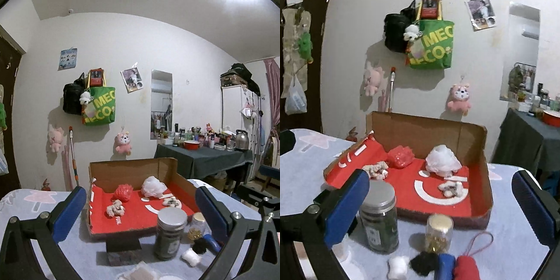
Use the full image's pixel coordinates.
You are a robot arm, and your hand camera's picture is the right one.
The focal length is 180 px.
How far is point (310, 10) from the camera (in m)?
1.08
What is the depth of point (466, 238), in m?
0.28
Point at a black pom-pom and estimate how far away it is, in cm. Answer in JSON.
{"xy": [423, 262], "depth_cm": 20.7}
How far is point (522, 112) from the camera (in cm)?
132.0
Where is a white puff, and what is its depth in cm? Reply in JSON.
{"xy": [443, 161], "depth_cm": 46.8}
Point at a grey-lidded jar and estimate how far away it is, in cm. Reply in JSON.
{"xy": [380, 220], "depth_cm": 20.5}
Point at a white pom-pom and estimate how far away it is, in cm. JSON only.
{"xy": [397, 268], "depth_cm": 19.5}
